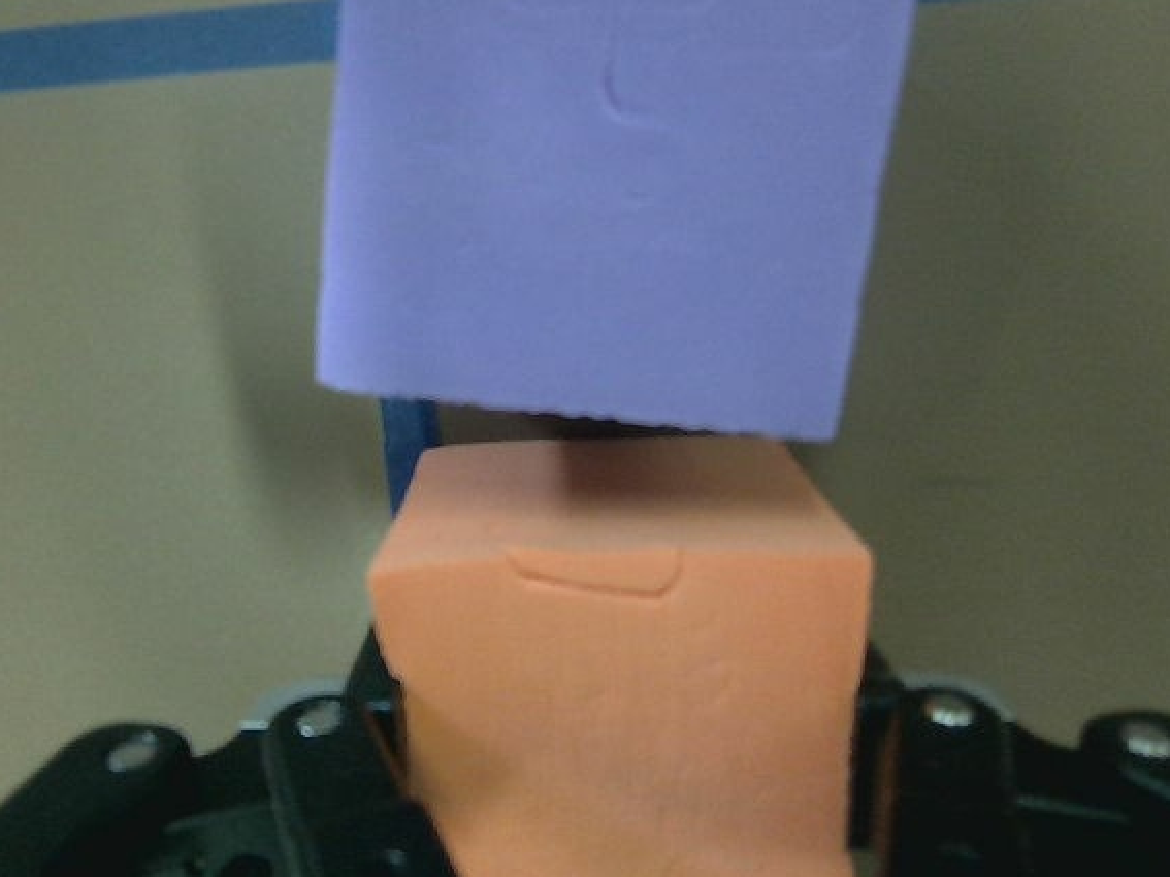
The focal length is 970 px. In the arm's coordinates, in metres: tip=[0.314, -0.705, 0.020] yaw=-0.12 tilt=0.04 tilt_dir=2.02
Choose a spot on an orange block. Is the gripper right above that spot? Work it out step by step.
Orange block: pixel (620, 661)
Going straight down, the gripper lands at: (609, 621)
Error right in the picture ~ 0.000 m
Error up in the picture ~ 0.013 m (as if seen from straight overhead; perspective puts the point's pixel below the landing spot)
Picture right, in the arm's axes = (cos(yaw), sin(yaw)) = (cos(-0.12), sin(-0.12)) = (0.993, -0.120)
Picture up, in the arm's axes = (-sin(yaw), cos(yaw)) = (0.120, 0.993)
Move = error right * picture right + error up * picture up = 0.000 * (0.993, -0.120) + 0.013 * (0.120, 0.993) = (0.002, 0.013) m
Goal = tip + move = (0.314, -0.705) + (0.002, 0.013) = (0.316, -0.692) m
Length of the move = sqrt(0.002**2 + 0.013**2) = 0.013 m
Lined up (within 0.02 m)? 0.013 < 0.02, so yes
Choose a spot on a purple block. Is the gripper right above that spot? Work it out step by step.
Purple block: pixel (615, 153)
Going straight down, the gripper lands at: (609, 621)
Error right in the picture ~ 0.000 m
Error up in the picture ~ 0.072 m
Picture right, in the arm's axes = (cos(yaw), sin(yaw)) = (cos(-0.12), sin(-0.12)) = (0.993, -0.120)
Picture up, in the arm's axes = (-sin(yaw), cos(yaw)) = (0.120, 0.993)
Move = error right * picture right + error up * picture up = 0.000 * (0.993, -0.120) + 0.072 * (0.120, 0.993) = (0.009, 0.071) m
Goal = tip + move = (0.314, -0.705) + (0.009, 0.071) = (0.323, -0.634) m
Length of the move = sqrt(0.009**2 + 0.071**2) = 0.072 m
Lined up (within 0.02 m)? 0.072 >= 0.02, so no
